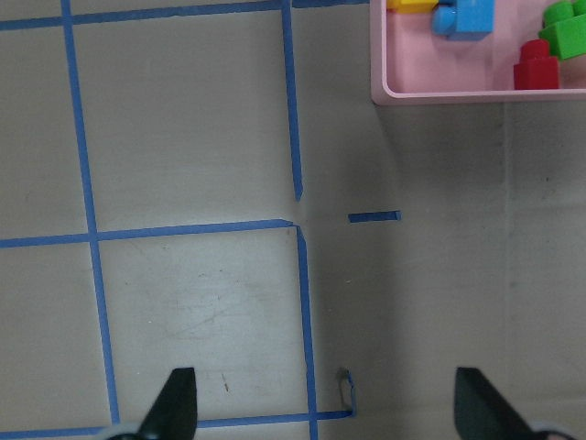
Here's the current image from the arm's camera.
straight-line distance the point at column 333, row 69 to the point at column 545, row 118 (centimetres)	25
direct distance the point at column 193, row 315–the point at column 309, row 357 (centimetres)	15
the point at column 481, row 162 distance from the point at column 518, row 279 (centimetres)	14
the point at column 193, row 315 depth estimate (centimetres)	50
